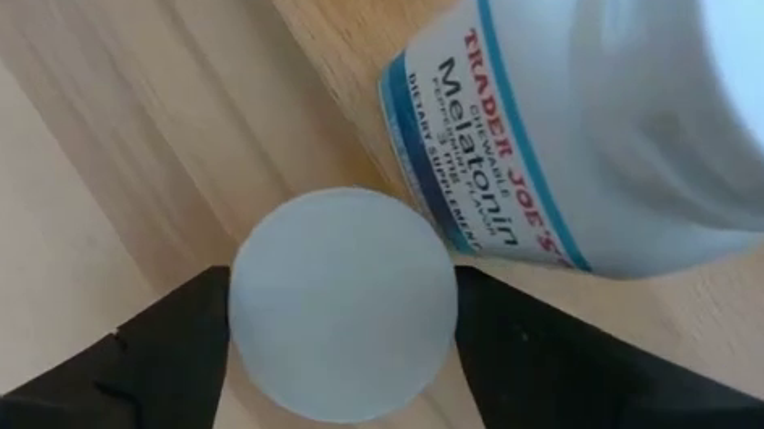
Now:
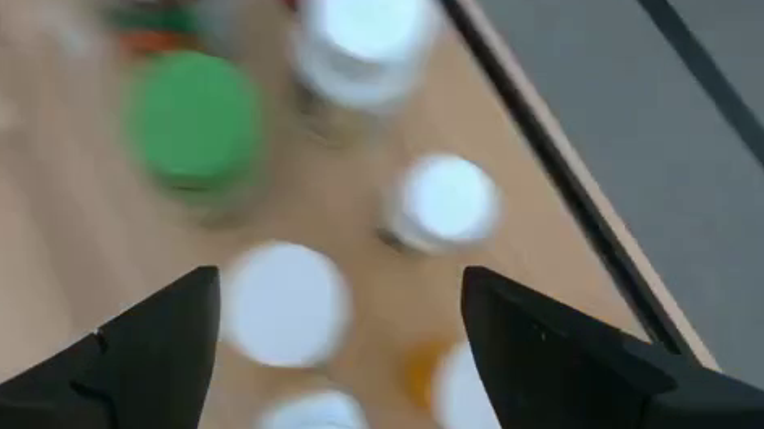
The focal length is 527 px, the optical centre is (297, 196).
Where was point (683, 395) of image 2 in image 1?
on the gripper
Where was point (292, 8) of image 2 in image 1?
out of view
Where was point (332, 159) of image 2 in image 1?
out of view
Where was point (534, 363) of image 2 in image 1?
on the gripper
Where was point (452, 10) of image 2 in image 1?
out of view
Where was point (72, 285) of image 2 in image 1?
out of view
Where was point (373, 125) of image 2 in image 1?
out of view
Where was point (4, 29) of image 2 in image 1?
out of view
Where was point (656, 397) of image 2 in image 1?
on the gripper
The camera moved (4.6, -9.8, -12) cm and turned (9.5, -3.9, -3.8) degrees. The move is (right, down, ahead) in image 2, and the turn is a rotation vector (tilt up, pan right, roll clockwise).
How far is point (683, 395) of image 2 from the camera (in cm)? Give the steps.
Same point in image 1: it moves with the camera, so can't triangulate
Depth ≈ 5.7 cm
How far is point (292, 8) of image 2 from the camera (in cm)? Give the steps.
Same point in image 1: out of view, so can't triangulate
Depth ≈ 27.8 cm
